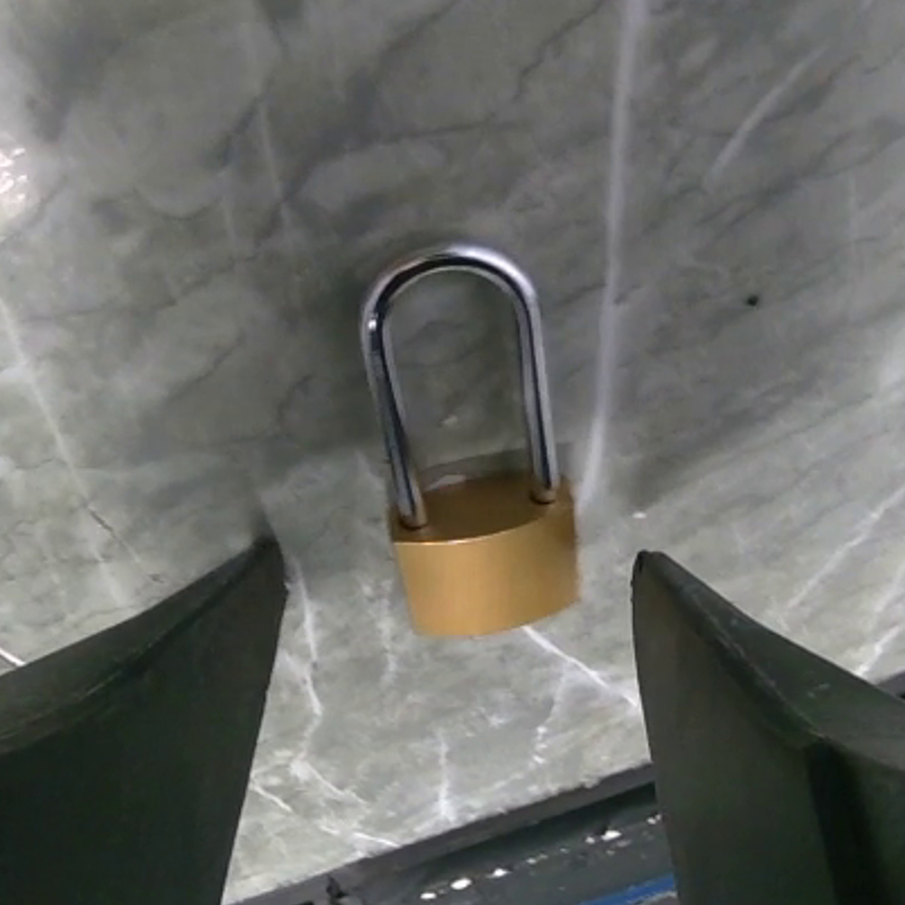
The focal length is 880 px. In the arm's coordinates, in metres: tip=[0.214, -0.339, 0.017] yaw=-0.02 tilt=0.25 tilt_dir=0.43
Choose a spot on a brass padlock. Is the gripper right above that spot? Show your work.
Brass padlock: at (485, 545)
Spot straight below the gripper: (455, 565)
Error right in the picture ~ 0.005 m
Error up in the picture ~ 0.008 m
Picture right, in the arm's axes = (cos(yaw), sin(yaw)) = (cos(-0.02), sin(-0.02)) = (1.000, -0.020)
Picture up, in the arm's axes = (-sin(yaw), cos(yaw)) = (0.020, 1.000)
Move = error right * picture right + error up * picture up = 0.005 * (1.000, -0.020) + 0.008 * (0.020, 1.000) = (0.005, 0.008) m
Goal = tip + move = (0.214, -0.339) + (0.005, 0.008) = (0.219, -0.331) m
Length of the move = sqrt(0.005**2 + 0.008**2) = 0.009 m
Lined up (within 0.02 m)? 0.009 < 0.02, so yes
